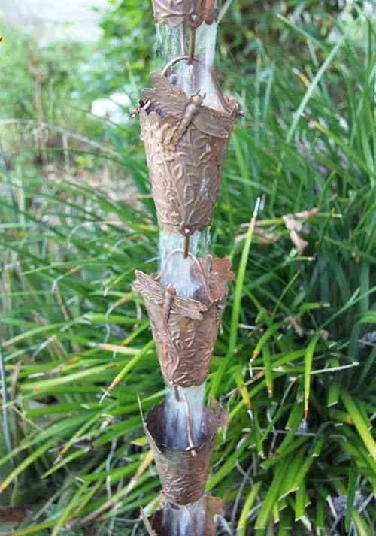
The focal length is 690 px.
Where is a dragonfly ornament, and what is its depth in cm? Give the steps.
Pixel: (186, 110)
Edges: (143, 89), (229, 134)
Apparent span = √((229 - 143)² + (134 - 89)²) = 97 px
Real span ≈ 8.7 cm
Distance from the camera = focal length · real span / apparent span = 690 · 8.7 / 97 = 61.9 cm
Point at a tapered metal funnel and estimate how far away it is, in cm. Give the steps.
Pixel: (185, 151)
Edges: (182, 56), (188, 234)
Apparent span = √((188 - 182)² + (234 - 56)²) = 178 px
Real span ≈ 16.6 cm
Distance from the camera = focal length · real span / apparent span = 690 · 16.6 / 178 = 64.3 cm
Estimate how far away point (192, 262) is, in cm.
70.5
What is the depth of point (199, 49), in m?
0.635
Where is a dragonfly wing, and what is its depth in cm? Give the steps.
Pixel: (165, 95)
Edges: (150, 77), (183, 110)
Apparent span = √((183 - 150)² + (110 - 77)²) = 47 px
Real span ≈ 4.2 cm
Distance from the camera = focal length · real span / apparent span = 690 · 4.2 / 47 = 61.7 cm
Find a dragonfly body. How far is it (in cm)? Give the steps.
Pixel: (187, 117)
Edges: (171, 143), (200, 95)
Apparent span = √((200 - 171)² + (143 - 95)²) = 56 px
Real span ≈ 5.1 cm
Distance from the camera = focal length · real span / apparent span = 690 · 5.1 / 56 = 62.8 cm
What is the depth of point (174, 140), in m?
0.626
